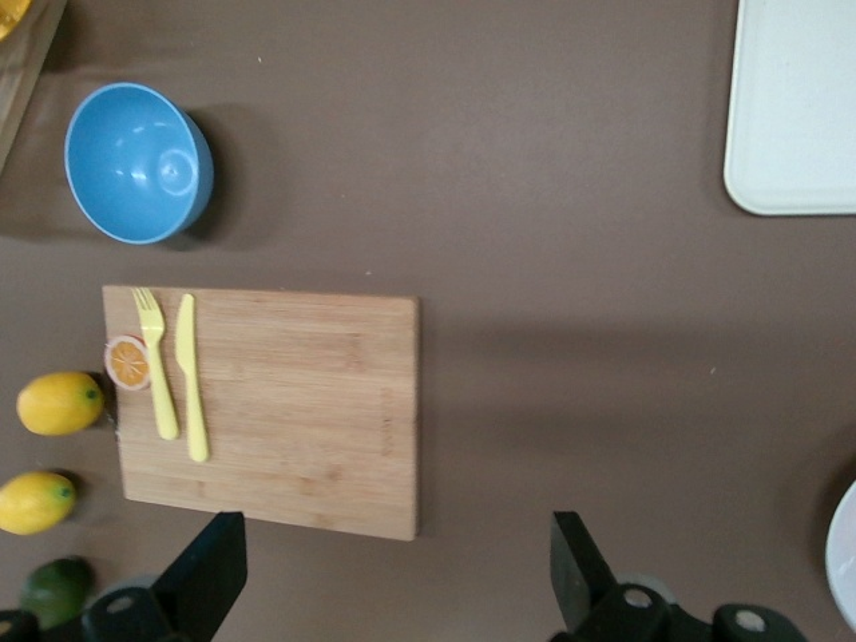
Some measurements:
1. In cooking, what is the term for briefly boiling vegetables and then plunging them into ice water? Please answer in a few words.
Blanching
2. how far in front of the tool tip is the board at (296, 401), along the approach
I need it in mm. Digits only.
336
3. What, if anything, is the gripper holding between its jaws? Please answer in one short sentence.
The gripper is not holding anything between its jaws.
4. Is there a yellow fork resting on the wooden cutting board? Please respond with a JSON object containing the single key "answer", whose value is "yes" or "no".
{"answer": "yes"}
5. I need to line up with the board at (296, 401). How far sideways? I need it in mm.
left 122
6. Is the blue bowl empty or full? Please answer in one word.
Empty
